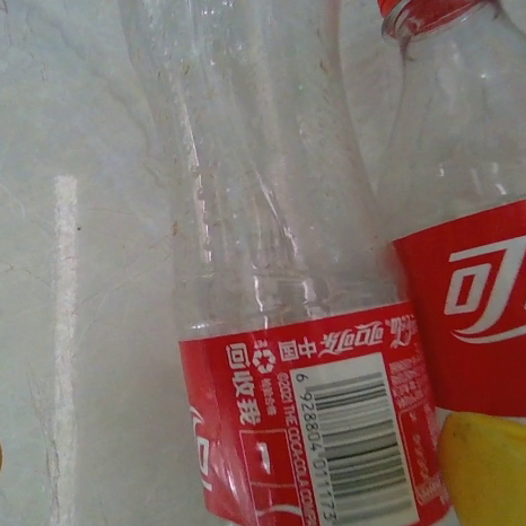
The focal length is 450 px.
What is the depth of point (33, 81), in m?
0.167
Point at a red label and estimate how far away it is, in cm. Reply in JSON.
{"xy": [314, 422], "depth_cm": 8.8}
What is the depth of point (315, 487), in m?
0.087
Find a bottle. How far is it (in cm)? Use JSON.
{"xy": [309, 395], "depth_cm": 8.9}
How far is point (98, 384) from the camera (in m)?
0.154
